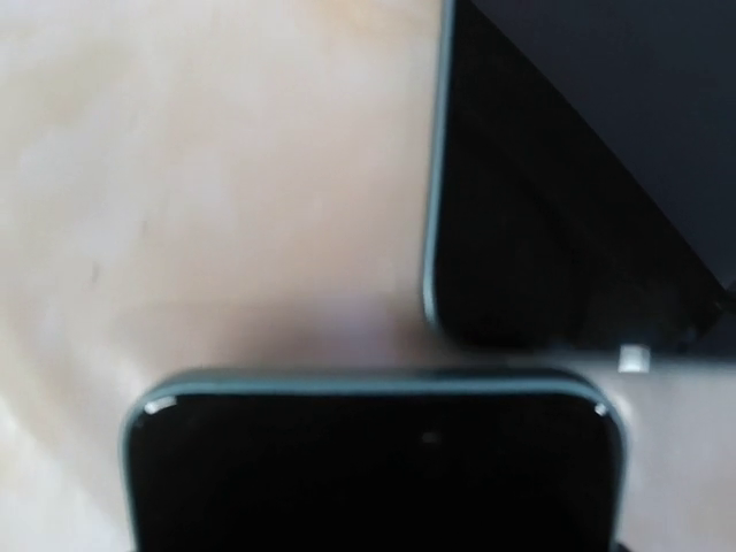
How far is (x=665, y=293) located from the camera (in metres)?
0.094

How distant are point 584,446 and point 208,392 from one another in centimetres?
4.9

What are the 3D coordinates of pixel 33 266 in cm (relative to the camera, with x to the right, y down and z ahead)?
(-5.8, -0.2, 9.5)

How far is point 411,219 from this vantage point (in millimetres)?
98

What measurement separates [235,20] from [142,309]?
5.2 centimetres

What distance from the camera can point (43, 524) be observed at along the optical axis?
0.099 metres

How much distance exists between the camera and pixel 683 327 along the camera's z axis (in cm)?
9.4

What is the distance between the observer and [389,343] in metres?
0.099

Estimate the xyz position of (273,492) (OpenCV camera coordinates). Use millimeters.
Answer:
(-12, 28, 74)

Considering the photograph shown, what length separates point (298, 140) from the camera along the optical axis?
0.096m

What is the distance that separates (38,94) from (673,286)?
11.5cm

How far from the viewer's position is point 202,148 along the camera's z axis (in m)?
0.095

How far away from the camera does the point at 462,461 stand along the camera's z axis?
73 millimetres

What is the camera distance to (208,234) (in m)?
0.096

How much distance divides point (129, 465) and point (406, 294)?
0.168 ft

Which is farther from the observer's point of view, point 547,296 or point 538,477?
point 547,296

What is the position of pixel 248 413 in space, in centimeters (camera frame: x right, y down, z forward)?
(-1.4, 1.7, 7.3)

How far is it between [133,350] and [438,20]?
7.7 centimetres

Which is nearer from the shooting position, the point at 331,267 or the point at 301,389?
the point at 301,389
